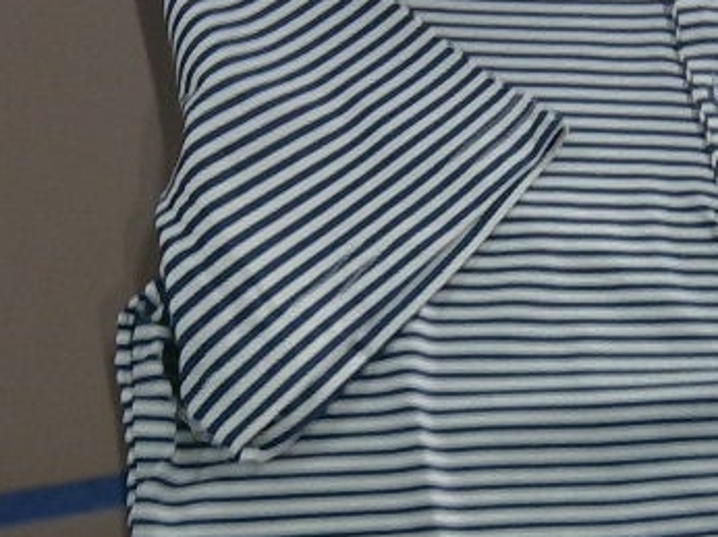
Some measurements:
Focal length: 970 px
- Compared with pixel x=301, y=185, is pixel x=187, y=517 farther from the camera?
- no
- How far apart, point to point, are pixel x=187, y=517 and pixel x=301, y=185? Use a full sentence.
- As the crow flies, pixel x=187, y=517 to pixel x=301, y=185 is 11.2 cm.
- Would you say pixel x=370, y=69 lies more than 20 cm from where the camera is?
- yes
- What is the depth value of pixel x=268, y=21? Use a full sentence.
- The picture puts pixel x=268, y=21 at a depth of 34.2 cm.
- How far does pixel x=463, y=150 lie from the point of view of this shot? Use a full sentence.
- The distance between the camera and pixel x=463, y=150 comes out to 33.2 cm.
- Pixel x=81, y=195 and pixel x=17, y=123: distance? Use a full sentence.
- Pixel x=81, y=195 and pixel x=17, y=123 sit about 3.3 cm from each other.
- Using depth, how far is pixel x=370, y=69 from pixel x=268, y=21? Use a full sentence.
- From pixel x=370, y=69 to pixel x=268, y=21 it is 3.8 cm.
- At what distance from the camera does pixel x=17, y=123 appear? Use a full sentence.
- From the look of it, pixel x=17, y=123 is 31.9 cm from the camera.
